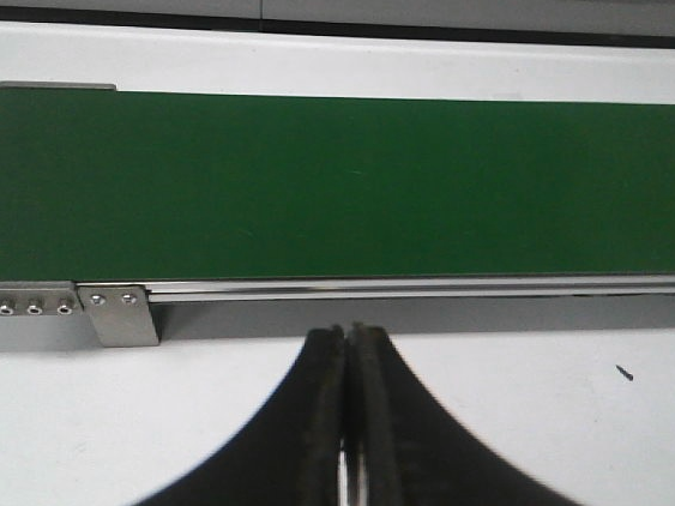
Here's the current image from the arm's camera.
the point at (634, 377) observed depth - 15.2 in
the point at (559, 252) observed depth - 13.7 in
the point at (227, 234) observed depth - 13.2 in
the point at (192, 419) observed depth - 13.6 in
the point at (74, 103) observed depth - 15.1 in
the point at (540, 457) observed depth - 13.8 in
